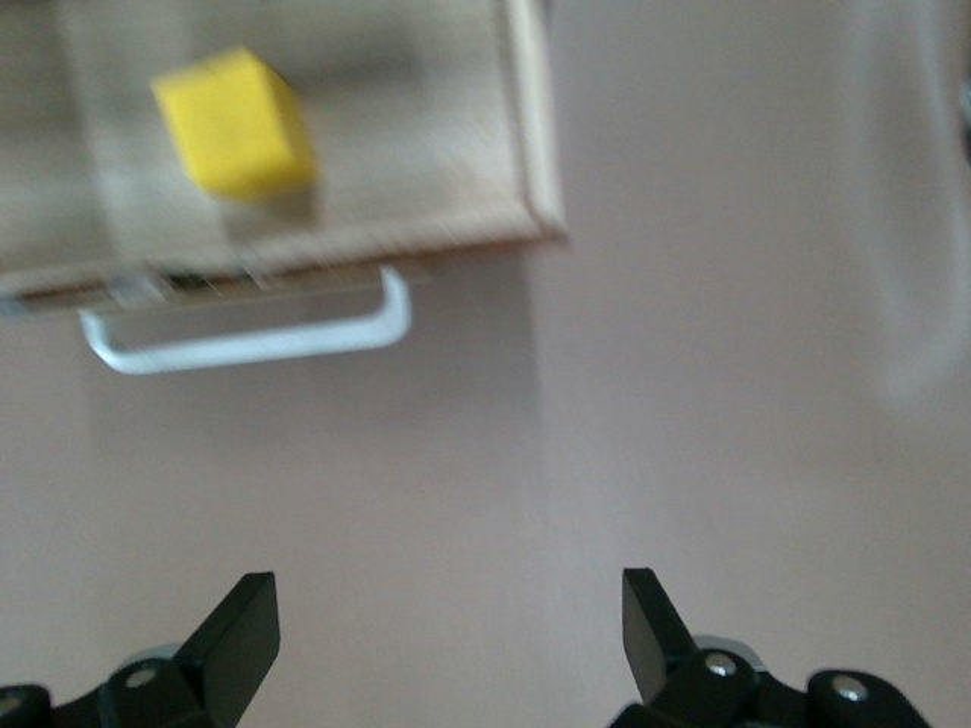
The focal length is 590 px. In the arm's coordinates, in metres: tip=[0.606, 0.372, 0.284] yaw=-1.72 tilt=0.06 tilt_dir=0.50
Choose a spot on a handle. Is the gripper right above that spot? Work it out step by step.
Handle: pixel (352, 334)
Spot straight below the gripper: (486, 420)
Gap right in the image: about -0.076 m
Gap up in the image: about 0.067 m
Image right, in the arm's axes = (cos(yaw), sin(yaw)) = (cos(-1.72), sin(-1.72)) = (-0.149, -0.989)
Image up, in the arm's axes = (-sin(yaw), cos(yaw)) = (0.989, -0.149)
Move = gap right * image right + gap up * image up = -0.076 * (-0.149, -0.989) + 0.067 * (0.989, -0.149) = (0.078, 0.065) m
New position = tip + move = (0.606, 0.372) + (0.078, 0.065) = (0.684, 0.437) m
Distance to move = sqrt(0.078^2 + 0.065^2) = 0.102 m
Lined up (within 0.02 m)? 0.102 >= 0.02, so no
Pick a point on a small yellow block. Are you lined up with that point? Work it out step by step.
Small yellow block: pixel (231, 112)
Spot straight below the gripper: (486, 420)
Gap right in the image: about -0.107 m
Gap up in the image: about 0.170 m
Image right, in the arm's axes = (cos(yaw), sin(yaw)) = (cos(-1.72), sin(-1.72)) = (-0.149, -0.989)
Image up, in the arm's axes = (-sin(yaw), cos(yaw)) = (0.989, -0.149)
Move = gap right * image right + gap up * image up = -0.107 * (-0.149, -0.989) + 0.170 * (0.989, -0.149) = (0.184, 0.080) m
New position = tip + move = (0.606, 0.372) + (0.184, 0.080) = (0.790, 0.452) m
Distance to move = sqrt(0.184^2 + 0.080^2) = 0.201 m
Lined up (within 0.02 m)? 0.201 >= 0.02, so no
